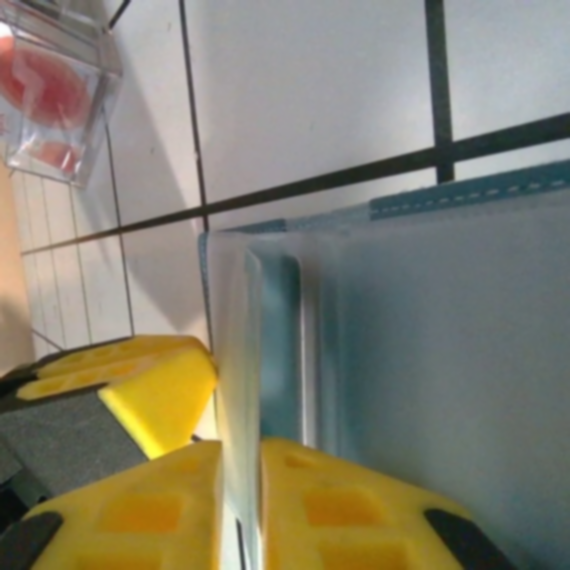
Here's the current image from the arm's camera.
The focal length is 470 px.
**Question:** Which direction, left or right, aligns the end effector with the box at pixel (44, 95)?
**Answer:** To grasp the box at pixel (44, 95), the jaws have to slide left.

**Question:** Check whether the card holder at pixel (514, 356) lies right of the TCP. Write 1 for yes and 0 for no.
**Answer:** 1

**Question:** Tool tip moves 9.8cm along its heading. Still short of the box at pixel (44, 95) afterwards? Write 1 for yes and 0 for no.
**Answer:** 1

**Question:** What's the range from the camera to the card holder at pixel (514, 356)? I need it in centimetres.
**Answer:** Measured from the camera, the card holder at pixel (514, 356) is 6.9cm away.

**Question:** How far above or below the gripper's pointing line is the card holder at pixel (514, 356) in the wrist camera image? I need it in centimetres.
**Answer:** In the eye-in-hand camera, the up/down gap between the gripper's aim and the card holder at pixel (514, 356) is 3.3cm up.

